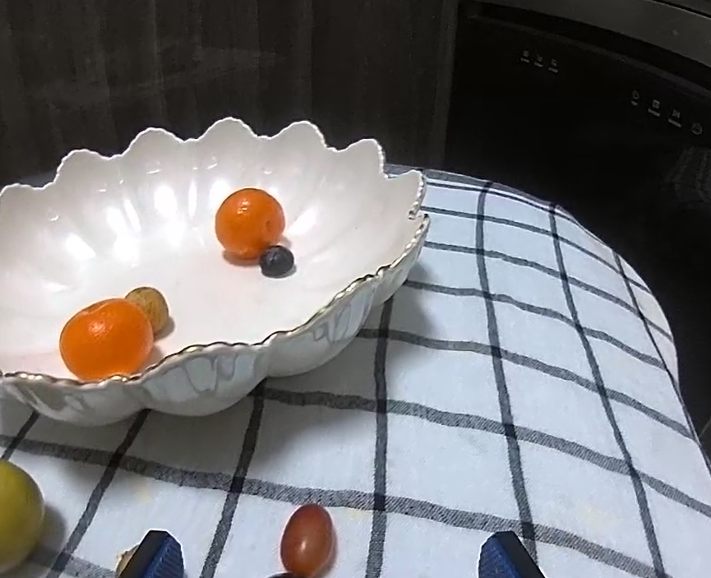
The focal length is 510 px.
Give me the depth of the point at (28,243). Give it in centimeters.
29.8 cm

please estimate depth for the point at (675,376)
Give it in centimeters.
26.5 cm

Let me know the depth of the point at (264,445). Give it in centimeters.
21.1 cm

The point at (358,60) — depth? Give it in centimeters.
75.4 cm

Camera-to-point at (259,336) range? Give it in centimeters.
26.1 cm

Is the point at (42,299) less than 20 cm away from where the picture was taken? True or false?
false

Is the camera more than 10 cm away from the point at (219,420)? True or false?
true

